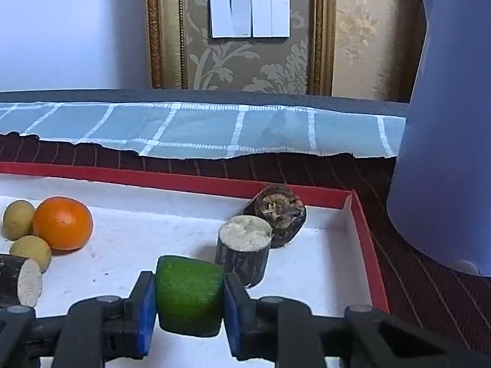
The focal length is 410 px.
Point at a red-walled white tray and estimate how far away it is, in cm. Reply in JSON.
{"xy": [145, 215], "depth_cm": 32.4}
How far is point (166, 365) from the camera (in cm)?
19.9
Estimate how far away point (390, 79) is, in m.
0.958
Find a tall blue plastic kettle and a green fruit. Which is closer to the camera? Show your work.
Tall blue plastic kettle: pixel (483, 171), depth ≈ 22.2 cm
Green fruit: pixel (188, 284), depth ≈ 13.2 cm
Compare the depths: 13.2 < 22.2
Answer: green fruit
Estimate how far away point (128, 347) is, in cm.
9.4
